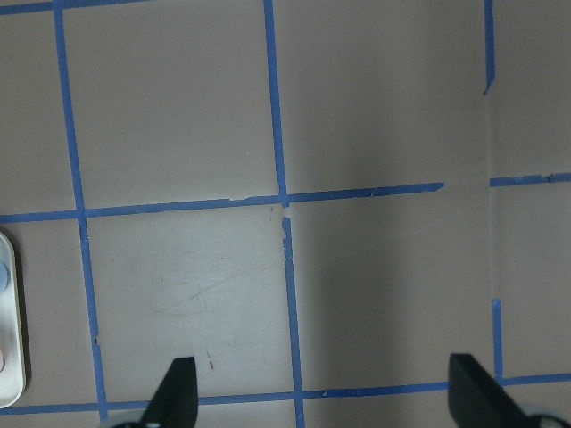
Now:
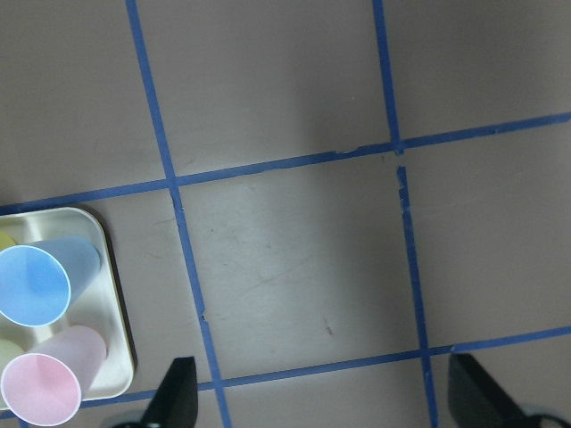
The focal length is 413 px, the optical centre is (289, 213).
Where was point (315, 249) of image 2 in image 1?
[204, 286]
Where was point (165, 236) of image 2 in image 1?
[69, 261]
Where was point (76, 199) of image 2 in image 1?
out of view
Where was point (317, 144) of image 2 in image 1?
[212, 193]
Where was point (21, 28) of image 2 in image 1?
out of view
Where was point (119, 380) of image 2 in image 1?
[10, 392]
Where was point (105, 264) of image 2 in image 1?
[11, 282]
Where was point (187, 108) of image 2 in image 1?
[101, 150]
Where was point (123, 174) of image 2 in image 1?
[39, 201]
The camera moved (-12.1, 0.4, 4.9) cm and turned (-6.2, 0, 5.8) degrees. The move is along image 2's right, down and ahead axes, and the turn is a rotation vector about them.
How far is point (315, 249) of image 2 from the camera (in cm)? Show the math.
In image 1: (204, 286)
Lens distortion: small
Corrected for the turn = (204, 286) rotated by (6.2, 0, -5.8) degrees = (211, 249)
Shift in x = 211 - 315 = -104 px
Pixels from centre = 211 - 289 = -78 px
Depth = (focal length × move right - pixels from centre × move ahead) / shift = (413 × (-12.1) - (-78) × 4.9) / (-104) = (-4997.3 - (-382.2)) / (-104) = -4615.1 / (-104) = 44.4 cm
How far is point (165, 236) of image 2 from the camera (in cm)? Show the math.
In image 1: (69, 261)
Lens distortion: small
Corrected for the turn = (69, 261) rotated by (6.2, 0, -5.8) degrees = (75, 238)
Shift in x = 75 - 165 = -90 px
Pixels from centre = 75 - 289 = -214 px
Depth = (focal length × move right - pixels from centre × move ahead) / shift = (413 × (-12.1) - (-214) × 4.9) / (-90) = (-4997.3 - (-1048.6)) / (-90) = -3948.7 / (-90) = 43.9 cm
